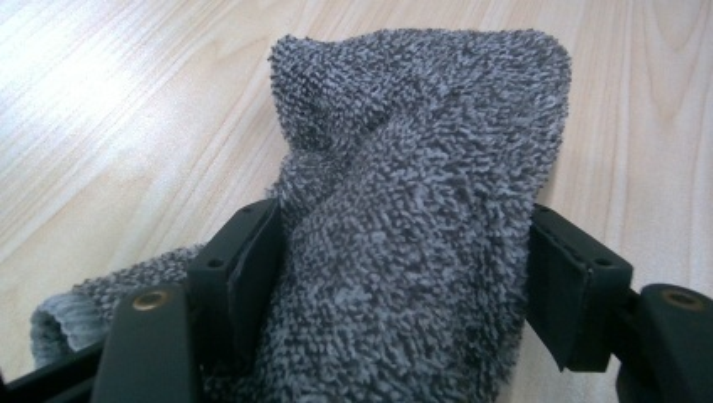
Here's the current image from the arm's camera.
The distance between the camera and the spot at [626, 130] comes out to 13.8 cm.
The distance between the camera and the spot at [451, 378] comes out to 6.5 cm.
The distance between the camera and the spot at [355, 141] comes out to 9.4 cm.
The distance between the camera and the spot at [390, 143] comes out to 8.1 cm.
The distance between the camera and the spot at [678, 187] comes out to 12.7 cm.
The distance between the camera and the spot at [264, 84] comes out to 15.6 cm.
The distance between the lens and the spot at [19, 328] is 11.4 cm.
